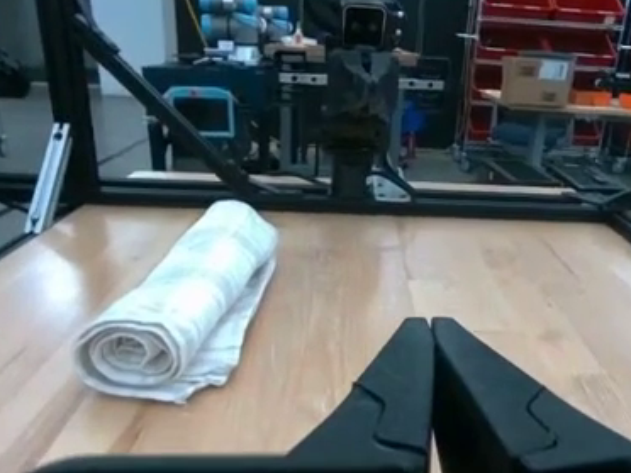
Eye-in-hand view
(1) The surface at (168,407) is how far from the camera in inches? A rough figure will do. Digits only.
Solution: 15
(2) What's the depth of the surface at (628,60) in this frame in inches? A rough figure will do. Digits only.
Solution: 147
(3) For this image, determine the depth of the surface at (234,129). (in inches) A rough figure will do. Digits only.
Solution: 107
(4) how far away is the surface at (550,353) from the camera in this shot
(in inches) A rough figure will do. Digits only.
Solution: 17
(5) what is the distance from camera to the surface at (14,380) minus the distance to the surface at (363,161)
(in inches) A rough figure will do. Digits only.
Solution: -13
